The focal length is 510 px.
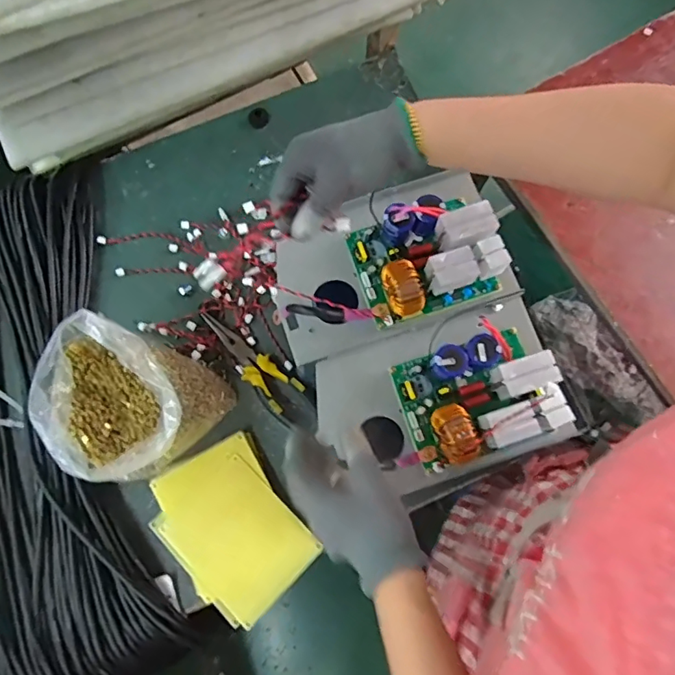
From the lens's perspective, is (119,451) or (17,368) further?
(17,368)

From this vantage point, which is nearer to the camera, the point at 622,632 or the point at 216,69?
the point at 622,632

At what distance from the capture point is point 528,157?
40.1 centimetres

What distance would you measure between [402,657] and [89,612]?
41.3 cm

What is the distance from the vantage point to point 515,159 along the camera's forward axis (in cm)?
40.6

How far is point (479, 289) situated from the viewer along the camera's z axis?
0.590 meters

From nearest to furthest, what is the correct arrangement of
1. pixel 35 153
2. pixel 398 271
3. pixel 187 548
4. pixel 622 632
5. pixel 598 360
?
1. pixel 622 632
2. pixel 398 271
3. pixel 187 548
4. pixel 35 153
5. pixel 598 360

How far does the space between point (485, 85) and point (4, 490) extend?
190.4 cm

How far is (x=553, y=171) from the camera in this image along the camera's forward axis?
1.304ft

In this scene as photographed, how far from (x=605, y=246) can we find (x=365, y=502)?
1.513 ft

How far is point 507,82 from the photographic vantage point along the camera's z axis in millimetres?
1855

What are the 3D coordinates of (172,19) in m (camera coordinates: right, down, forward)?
(-0.206, -0.398, 0.642)

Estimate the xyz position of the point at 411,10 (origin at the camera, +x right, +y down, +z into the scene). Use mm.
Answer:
(107, -472, 740)

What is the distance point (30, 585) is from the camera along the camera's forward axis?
0.589 metres

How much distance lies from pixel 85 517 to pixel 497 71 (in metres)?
1.916

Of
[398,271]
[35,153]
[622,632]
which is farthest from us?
[35,153]

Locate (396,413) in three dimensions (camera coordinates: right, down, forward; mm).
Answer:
(66, 84, 566)

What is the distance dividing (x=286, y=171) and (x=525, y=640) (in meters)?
0.367

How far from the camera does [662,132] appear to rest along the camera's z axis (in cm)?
35.0

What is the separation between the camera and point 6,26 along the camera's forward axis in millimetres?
494

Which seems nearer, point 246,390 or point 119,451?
point 119,451

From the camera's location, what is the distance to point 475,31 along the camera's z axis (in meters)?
1.760

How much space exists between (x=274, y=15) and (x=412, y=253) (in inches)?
14.88
